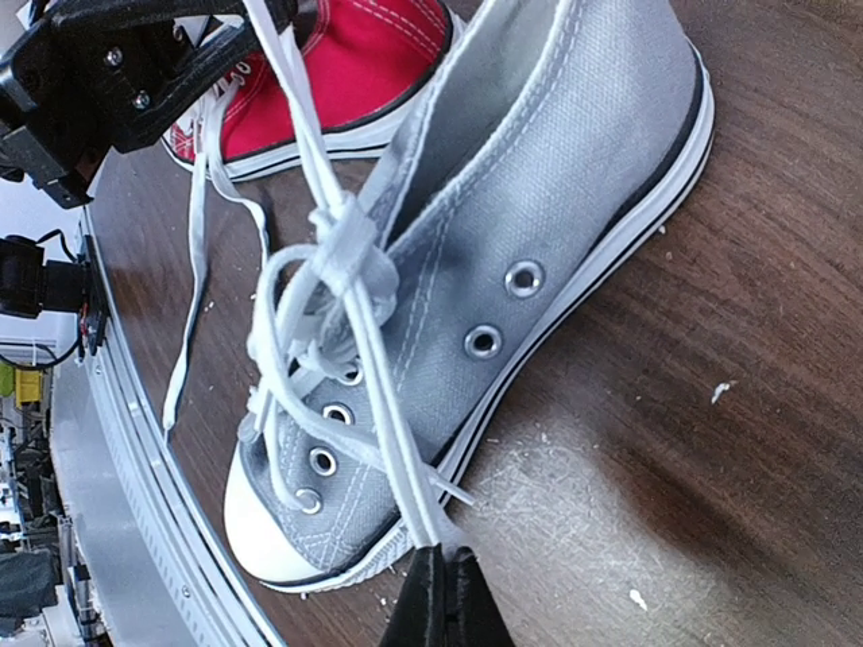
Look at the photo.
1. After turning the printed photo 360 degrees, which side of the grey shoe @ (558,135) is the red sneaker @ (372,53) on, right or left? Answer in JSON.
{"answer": "left"}
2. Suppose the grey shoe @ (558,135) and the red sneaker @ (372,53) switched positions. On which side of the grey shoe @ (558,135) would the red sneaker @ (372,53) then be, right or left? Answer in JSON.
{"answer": "right"}
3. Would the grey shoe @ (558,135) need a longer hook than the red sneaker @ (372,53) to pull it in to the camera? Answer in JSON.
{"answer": "no"}
